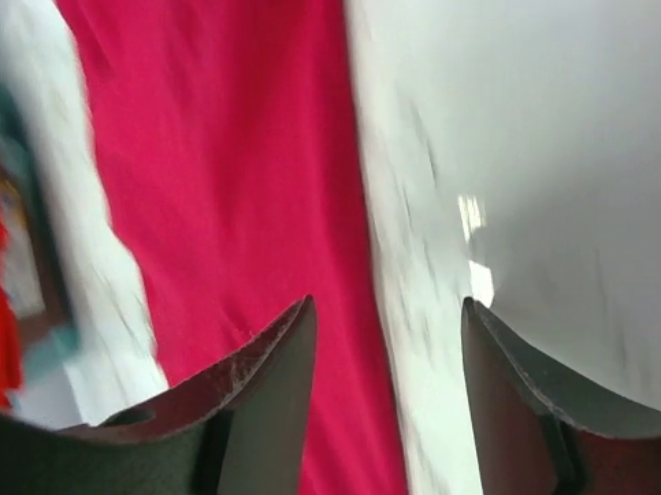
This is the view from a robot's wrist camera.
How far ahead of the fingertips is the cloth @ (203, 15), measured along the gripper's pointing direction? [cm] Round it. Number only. 12
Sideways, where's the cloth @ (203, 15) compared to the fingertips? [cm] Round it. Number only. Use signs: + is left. +7
